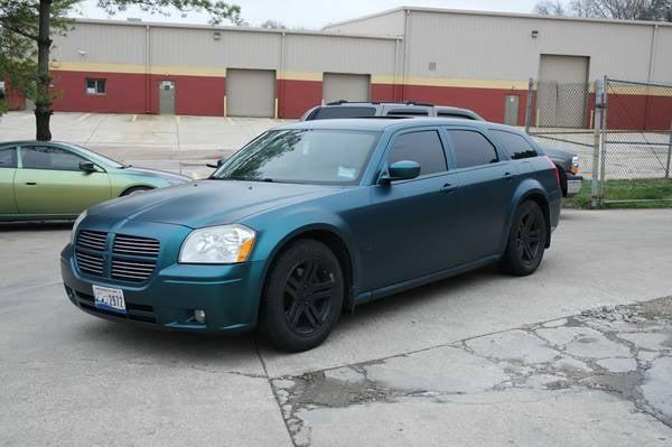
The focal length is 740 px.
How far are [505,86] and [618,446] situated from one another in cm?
3957

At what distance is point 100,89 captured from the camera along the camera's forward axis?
3919 centimetres

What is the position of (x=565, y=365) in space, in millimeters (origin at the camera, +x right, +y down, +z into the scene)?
(1506, 935, 4840)

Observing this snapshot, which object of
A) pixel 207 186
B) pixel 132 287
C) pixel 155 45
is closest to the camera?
pixel 132 287

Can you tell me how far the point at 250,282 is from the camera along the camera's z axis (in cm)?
463

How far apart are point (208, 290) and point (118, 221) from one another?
92 cm

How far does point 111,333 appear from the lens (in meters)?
5.43

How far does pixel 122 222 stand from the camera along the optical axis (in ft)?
16.2

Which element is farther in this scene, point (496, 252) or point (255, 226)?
point (496, 252)

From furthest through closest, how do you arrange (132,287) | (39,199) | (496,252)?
(39,199), (496,252), (132,287)

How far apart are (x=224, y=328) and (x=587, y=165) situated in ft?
68.1

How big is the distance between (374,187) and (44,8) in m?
10.9

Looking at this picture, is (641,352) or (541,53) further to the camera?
(541,53)

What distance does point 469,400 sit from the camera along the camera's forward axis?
4.24 metres

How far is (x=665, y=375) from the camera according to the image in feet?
15.3

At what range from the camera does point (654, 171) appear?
22062 millimetres

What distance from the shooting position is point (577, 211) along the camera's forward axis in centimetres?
1336

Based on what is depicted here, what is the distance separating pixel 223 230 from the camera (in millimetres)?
4699

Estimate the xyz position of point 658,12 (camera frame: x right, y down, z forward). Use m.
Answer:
(31.93, -20.88, 73.00)

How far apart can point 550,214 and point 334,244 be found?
3.29 m

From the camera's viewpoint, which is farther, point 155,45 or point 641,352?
point 155,45

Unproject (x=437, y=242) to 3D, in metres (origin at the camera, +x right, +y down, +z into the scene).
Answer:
(0.84, 0.16, 6.11)

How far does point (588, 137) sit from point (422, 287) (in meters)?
31.6
